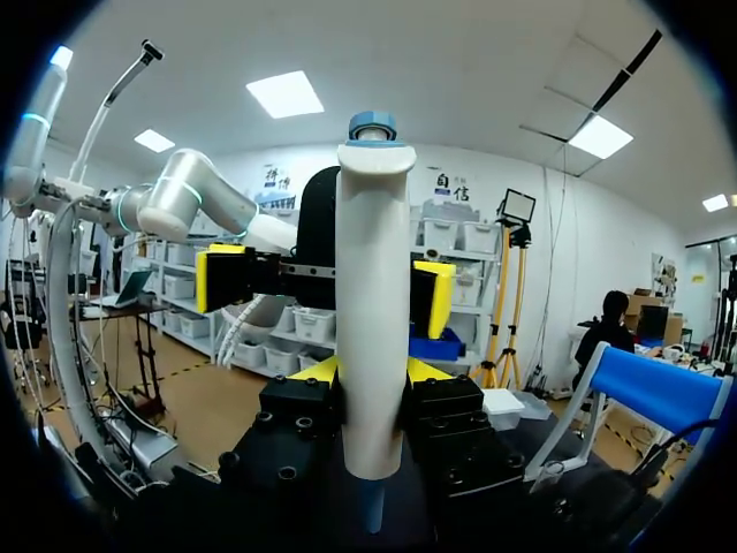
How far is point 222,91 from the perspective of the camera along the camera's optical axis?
1.493 m

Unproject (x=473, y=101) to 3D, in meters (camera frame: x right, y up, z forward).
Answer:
(0.847, 1.408, 1.566)

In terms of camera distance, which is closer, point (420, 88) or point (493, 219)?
point (420, 88)

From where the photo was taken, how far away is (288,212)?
2.025 metres

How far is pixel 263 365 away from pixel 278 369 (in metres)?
0.199

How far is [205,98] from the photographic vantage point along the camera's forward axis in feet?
4.997

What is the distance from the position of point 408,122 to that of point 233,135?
6.944ft

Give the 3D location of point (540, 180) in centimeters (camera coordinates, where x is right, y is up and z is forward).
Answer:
(194.4, 103.1, 219.9)

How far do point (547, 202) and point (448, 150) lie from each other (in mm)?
1292

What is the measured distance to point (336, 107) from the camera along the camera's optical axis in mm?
1923

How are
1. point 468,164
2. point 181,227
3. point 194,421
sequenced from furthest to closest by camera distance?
point 468,164 > point 194,421 > point 181,227

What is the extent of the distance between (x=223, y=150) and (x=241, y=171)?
518mm

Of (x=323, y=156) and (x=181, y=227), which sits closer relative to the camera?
(x=181, y=227)

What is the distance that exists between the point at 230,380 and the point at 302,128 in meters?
2.677

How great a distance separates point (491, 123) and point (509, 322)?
1.944 m

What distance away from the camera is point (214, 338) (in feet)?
6.790

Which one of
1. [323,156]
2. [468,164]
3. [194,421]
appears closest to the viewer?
[194,421]

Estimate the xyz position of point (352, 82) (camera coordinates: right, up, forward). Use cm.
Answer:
(-16.7, 152.5, 155.5)

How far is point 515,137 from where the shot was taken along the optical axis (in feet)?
6.190

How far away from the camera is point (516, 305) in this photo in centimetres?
177.4

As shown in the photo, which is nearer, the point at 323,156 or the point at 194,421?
the point at 194,421

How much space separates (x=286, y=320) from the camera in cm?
192.3

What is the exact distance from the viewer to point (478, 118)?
1.766m
